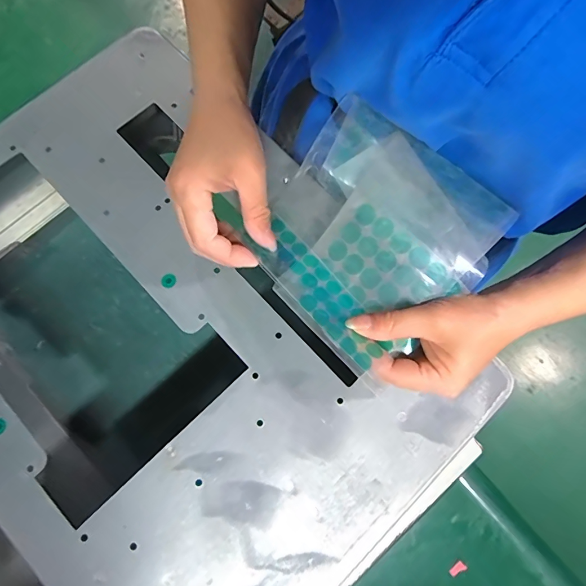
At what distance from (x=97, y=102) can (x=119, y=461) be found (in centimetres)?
34.0

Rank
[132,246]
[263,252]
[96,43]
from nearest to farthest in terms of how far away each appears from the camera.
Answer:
[263,252], [132,246], [96,43]

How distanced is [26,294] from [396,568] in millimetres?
485

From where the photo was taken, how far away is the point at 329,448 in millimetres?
304

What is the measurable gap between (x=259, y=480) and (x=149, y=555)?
0.295 ft

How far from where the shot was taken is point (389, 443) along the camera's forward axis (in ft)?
1.003

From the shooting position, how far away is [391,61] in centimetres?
21.0

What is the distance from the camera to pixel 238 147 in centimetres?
26.1

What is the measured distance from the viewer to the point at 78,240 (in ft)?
1.545

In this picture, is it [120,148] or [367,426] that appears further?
[120,148]

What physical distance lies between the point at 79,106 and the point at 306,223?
0.225 metres

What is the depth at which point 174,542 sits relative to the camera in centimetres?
28.8

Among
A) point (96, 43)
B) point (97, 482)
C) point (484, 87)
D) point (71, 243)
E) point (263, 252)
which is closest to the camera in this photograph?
point (484, 87)

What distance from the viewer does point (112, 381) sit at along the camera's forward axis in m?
0.440

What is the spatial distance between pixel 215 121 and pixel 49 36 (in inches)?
64.45

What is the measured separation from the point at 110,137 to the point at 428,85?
27.4 cm

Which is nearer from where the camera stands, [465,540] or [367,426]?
[367,426]

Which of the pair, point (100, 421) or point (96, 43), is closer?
point (100, 421)

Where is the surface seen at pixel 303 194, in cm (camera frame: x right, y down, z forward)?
(0.9, -8.4, 35.4)

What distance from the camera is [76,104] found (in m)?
0.361

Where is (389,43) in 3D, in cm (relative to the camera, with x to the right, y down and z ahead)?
(4.7, -12.2, 20.3)

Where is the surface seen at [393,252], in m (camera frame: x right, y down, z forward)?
(0.068, -0.027, 0.280)

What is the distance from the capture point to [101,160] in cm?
35.4
